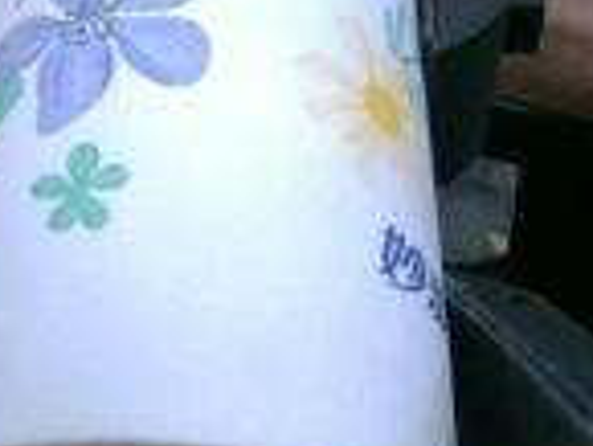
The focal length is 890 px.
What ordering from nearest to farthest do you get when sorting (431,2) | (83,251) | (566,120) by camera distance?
1. (83,251)
2. (431,2)
3. (566,120)

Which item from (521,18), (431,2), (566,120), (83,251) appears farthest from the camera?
(566,120)

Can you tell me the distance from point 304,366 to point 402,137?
0.027 metres

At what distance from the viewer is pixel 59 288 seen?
0.063m

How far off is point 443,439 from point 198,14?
40mm

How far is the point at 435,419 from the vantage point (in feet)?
0.234

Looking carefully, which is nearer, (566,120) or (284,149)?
(284,149)

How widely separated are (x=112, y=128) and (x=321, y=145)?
0.055ft

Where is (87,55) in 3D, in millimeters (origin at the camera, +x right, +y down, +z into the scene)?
(-18, -14, 74)

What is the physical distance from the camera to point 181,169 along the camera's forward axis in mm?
67

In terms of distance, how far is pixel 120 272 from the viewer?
63 millimetres

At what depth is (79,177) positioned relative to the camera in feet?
0.221

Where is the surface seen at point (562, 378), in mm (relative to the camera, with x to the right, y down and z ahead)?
(20, 12, 74)

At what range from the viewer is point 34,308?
0.205ft

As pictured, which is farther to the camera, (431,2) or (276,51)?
(431,2)

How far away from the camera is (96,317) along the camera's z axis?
61 millimetres

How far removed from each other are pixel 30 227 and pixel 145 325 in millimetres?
13

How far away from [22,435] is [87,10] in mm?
38

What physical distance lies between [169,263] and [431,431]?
24mm

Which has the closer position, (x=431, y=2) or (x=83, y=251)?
(x=83, y=251)

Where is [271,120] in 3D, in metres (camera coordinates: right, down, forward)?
(-0.002, -0.008, 0.072)

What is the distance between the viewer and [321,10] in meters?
0.082

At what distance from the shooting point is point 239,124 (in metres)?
0.071
